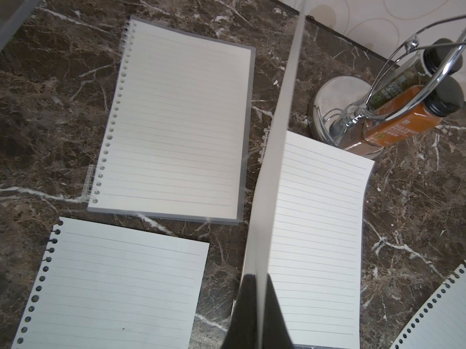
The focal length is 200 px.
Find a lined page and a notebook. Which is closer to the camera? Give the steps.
Lined page: pixel (316, 246), depth ≈ 28.5 cm
Notebook: pixel (114, 295), depth ≈ 22.5 cm
Comparison: 22.5 < 28.5
Closer: notebook
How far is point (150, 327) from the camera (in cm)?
22.6
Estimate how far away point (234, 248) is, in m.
0.26
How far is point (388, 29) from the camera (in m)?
0.37
